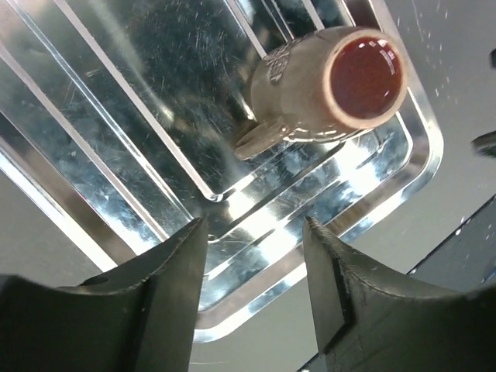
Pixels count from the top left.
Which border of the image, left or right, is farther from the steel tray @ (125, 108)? right
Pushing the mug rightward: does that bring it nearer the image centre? no
